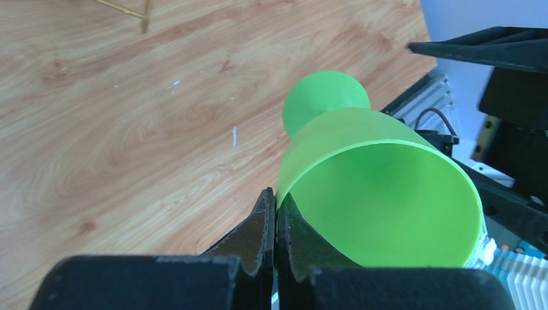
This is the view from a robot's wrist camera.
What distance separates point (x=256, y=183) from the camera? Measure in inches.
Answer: 18.7
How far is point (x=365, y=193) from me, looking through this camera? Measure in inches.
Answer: 7.0
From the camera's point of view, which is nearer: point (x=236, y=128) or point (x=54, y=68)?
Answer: point (x=54, y=68)
